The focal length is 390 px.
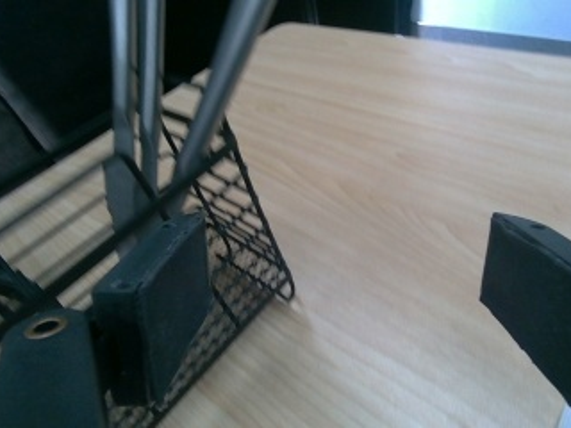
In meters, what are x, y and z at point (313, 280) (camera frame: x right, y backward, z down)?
(0.019, -0.258, 0.045)

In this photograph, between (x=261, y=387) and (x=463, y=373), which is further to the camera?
(x=261, y=387)

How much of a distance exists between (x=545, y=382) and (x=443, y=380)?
49 mm

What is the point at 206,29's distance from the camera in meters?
1.307

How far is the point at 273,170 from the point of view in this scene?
0.352m

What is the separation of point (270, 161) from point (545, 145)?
0.232 m

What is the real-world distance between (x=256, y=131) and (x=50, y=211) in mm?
213

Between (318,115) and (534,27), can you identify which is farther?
(534,27)

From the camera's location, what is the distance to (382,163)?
0.324 metres

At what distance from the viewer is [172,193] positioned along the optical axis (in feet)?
0.441

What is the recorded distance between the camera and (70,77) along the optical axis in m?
1.093

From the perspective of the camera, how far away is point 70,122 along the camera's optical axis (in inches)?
44.81

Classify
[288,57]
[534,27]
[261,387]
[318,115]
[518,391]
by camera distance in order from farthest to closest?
[534,27]
[288,57]
[318,115]
[261,387]
[518,391]

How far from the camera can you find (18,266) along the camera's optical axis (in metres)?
0.340

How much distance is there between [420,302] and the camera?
9.01 inches

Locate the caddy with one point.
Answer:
[229, 222]

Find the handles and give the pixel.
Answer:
[204,98]

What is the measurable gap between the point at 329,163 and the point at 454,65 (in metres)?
0.200

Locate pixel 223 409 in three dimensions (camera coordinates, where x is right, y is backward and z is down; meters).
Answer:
(-0.033, -0.213, 0.107)
